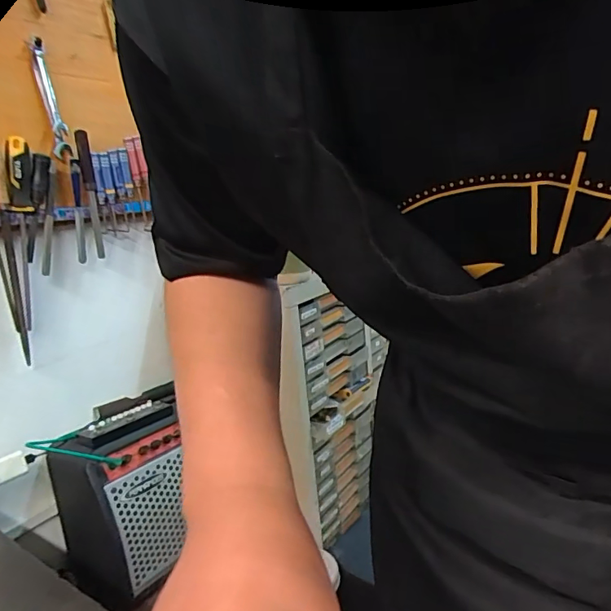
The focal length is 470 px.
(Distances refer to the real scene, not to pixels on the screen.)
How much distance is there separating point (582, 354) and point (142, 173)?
879 millimetres

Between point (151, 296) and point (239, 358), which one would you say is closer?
point (239, 358)

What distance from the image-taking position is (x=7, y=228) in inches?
28.73

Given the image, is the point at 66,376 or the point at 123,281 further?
the point at 123,281

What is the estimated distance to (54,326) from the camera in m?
0.821

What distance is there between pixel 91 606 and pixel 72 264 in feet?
2.088

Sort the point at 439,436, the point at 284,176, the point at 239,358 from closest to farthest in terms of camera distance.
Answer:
the point at 284,176 → the point at 239,358 → the point at 439,436

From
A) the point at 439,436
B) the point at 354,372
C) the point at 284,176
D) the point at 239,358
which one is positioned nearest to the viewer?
the point at 284,176

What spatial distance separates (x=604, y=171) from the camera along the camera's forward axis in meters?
0.178

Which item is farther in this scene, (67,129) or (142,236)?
(142,236)

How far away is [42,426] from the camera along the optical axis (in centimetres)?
81.7

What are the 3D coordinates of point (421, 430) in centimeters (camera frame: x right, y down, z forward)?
(11.5, 12.4, 46.8)

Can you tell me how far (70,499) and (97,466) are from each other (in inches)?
6.58

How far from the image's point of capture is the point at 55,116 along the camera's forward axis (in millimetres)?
796

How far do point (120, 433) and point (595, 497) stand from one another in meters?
0.717

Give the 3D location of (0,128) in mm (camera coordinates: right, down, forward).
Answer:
(-464, -269, 720)

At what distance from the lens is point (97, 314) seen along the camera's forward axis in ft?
2.987

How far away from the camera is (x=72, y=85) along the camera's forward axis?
81.3 centimetres

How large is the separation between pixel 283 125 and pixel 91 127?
0.732 m

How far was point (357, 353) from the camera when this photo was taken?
40.75 inches

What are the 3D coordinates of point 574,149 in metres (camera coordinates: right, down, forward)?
(0.102, -0.059, 0.179)

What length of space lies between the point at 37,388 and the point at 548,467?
0.780 metres

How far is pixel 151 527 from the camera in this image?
32.13 inches
